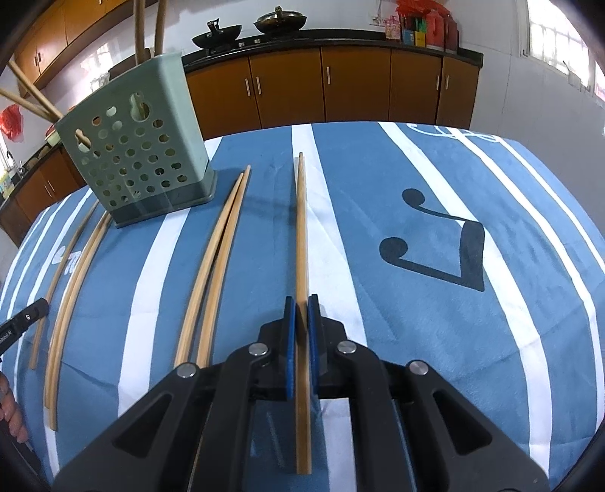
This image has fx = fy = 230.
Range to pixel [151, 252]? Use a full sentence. The image puts pixel [151, 252] at a depth of 0.172 meters.
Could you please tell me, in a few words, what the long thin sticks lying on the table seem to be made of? Wood or bamboo
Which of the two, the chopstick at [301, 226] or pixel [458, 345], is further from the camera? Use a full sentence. Of the chopstick at [301, 226] and pixel [458, 345], the one sitting further away is the chopstick at [301, 226].
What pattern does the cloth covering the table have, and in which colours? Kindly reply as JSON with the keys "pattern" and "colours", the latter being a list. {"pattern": "stripes", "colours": ["blue", "white"]}
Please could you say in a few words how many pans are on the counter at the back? Two pans
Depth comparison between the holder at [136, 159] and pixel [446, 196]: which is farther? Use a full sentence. In terms of distance to the camera, between the holder at [136, 159] and pixel [446, 196] the larger belongs to pixel [446, 196].
